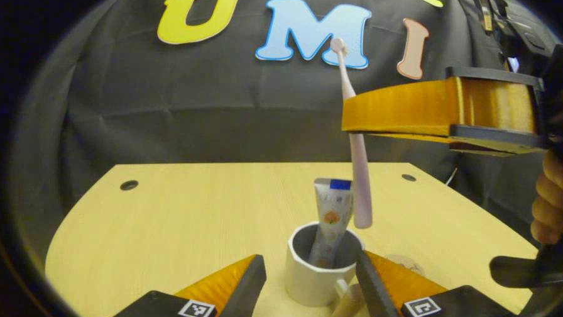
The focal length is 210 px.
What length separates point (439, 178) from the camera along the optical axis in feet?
2.566

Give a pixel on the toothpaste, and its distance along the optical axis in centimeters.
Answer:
(330, 219), 19.5 centimeters

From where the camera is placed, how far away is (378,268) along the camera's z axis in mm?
100

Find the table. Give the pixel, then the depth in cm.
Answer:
(172, 225), 33.6 cm

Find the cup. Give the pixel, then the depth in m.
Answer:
[320, 272], 0.165 m

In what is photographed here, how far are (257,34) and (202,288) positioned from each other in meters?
0.754

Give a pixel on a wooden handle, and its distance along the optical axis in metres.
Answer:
[346, 307], 0.137 metres

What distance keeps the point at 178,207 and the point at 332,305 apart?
0.374 m

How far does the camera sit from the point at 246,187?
51.4cm

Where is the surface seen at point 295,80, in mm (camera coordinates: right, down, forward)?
(40, -306, 645)

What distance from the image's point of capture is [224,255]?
28.7 cm

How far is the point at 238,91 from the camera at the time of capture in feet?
2.100

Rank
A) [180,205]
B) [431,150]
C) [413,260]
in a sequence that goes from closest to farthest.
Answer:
[413,260] → [180,205] → [431,150]

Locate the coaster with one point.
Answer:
(404, 264)

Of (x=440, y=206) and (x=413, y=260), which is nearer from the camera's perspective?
(x=413, y=260)

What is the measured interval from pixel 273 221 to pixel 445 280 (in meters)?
0.372

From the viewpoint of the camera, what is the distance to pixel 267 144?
0.708 meters

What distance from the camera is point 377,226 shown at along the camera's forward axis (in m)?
0.377

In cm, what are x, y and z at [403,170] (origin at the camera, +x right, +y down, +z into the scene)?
(49.3, 4.9, 70.6)

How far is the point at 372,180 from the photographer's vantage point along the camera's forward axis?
23.54 inches

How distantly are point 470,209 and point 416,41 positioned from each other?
788mm
